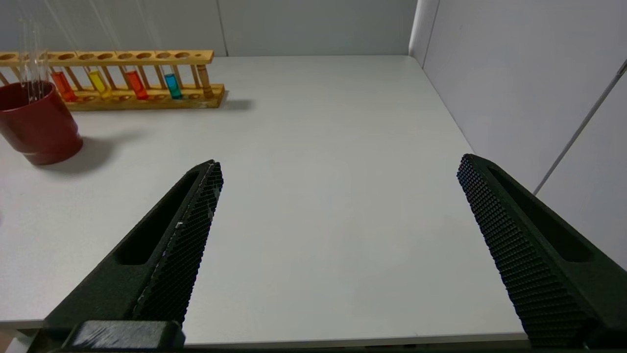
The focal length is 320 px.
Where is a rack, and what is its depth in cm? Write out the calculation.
Location: (203, 93)
Endpoints: (135, 51), (136, 108)
Size in the image = √((136 − 135)² + (108 − 51)²) = 57 px
Physical size ≈ 9.9 cm
Depth = focal length × physical size ÷ size in the image = 320 × 9.9 ÷ 57 = 55.6 cm
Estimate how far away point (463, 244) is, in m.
0.359
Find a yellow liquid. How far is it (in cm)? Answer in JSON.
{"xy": [99, 84], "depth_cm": 57.0}
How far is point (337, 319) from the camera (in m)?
0.291
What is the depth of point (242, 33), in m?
0.728
